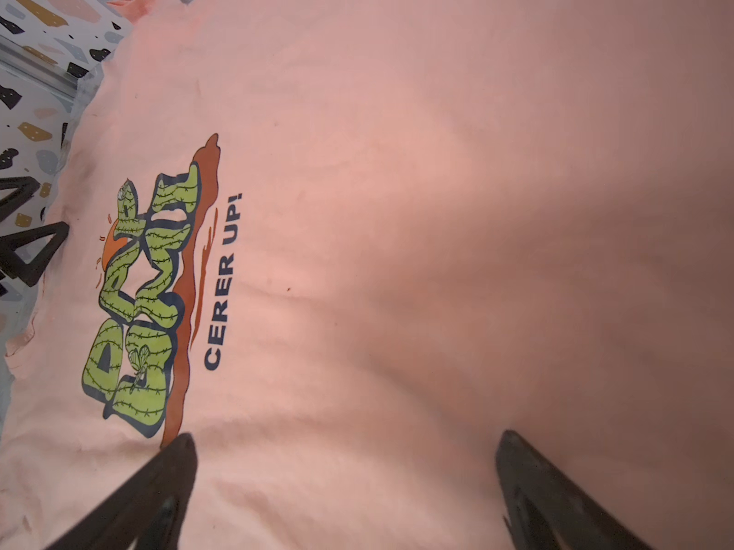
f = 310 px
Input: What's the distance from my viewpoint to the spot at pixel x=460, y=176? Use metres. Reply in plain English.
Output: Around 0.122 m.
Input: Which of these two is further from the camera: the spot at pixel x=94, y=128, the spot at pixel x=208, y=29? Reply in plain English.
Output: That's the spot at pixel x=94, y=128.
Input: What distance separates the spot at pixel x=229, y=199 from the camera? Use metres. Reply in plain English.
Output: That's 0.200 m.
Input: I'd like the distance from the camera to the spot at pixel x=137, y=356. Use metres. Reply in plain English.
Output: That's 0.228 m.
Input: What distance separates the spot at pixel x=576, y=379 from the camera? Use metres. Reply in plain English.
Output: 0.094 m, roughly.
